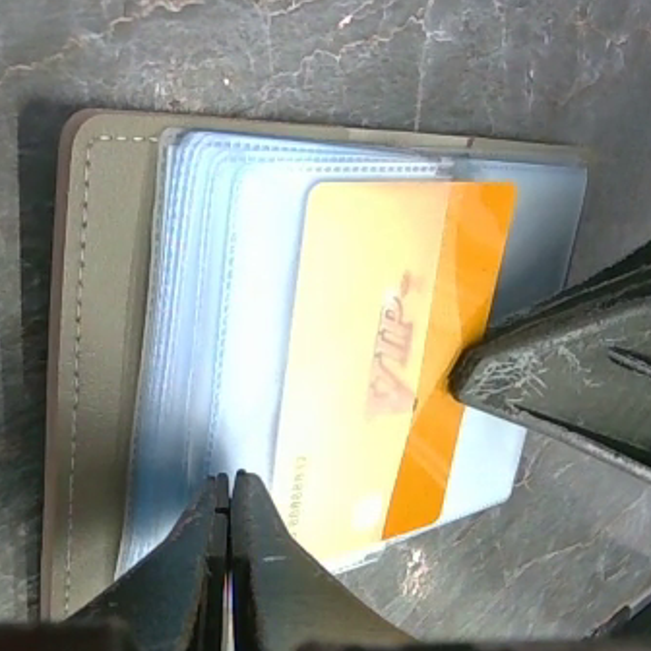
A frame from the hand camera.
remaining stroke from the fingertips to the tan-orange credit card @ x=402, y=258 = 3.8 cm
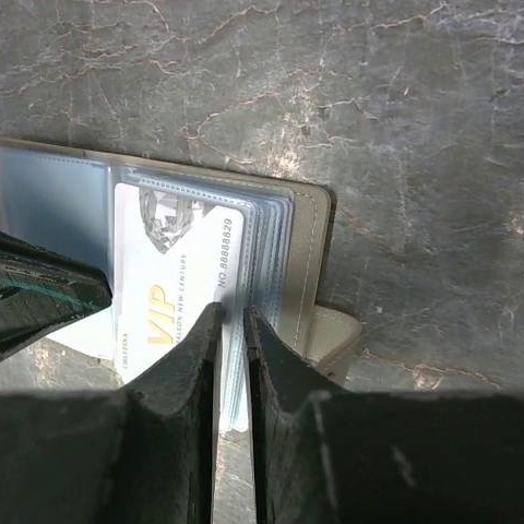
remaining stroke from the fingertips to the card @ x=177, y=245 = 2.3 cm
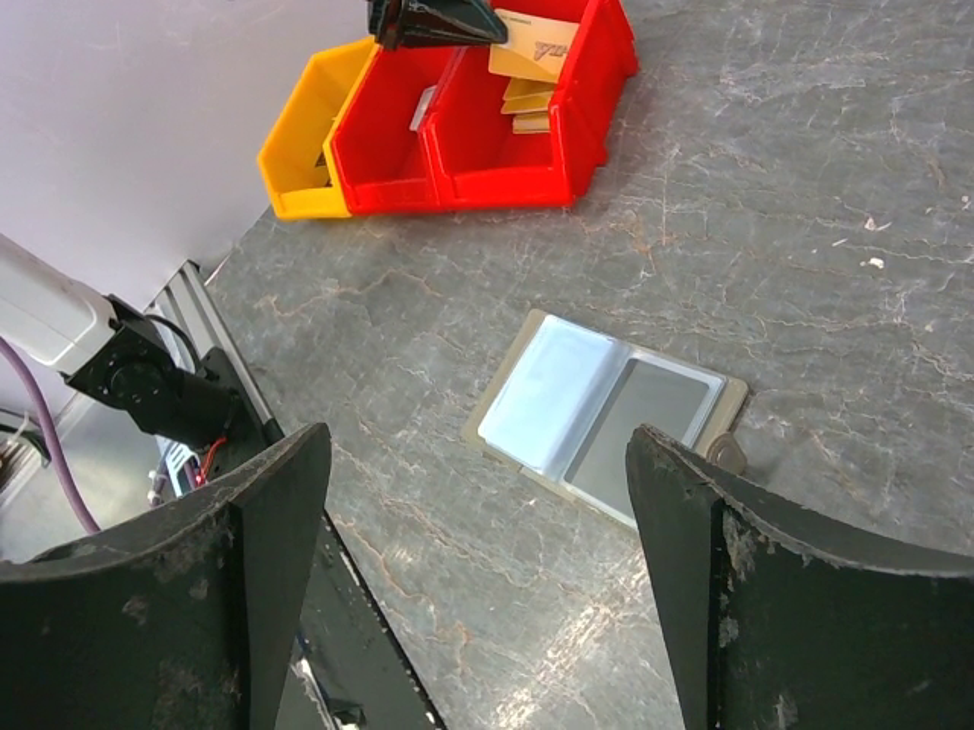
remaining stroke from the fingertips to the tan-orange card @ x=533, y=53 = 40.0 cm
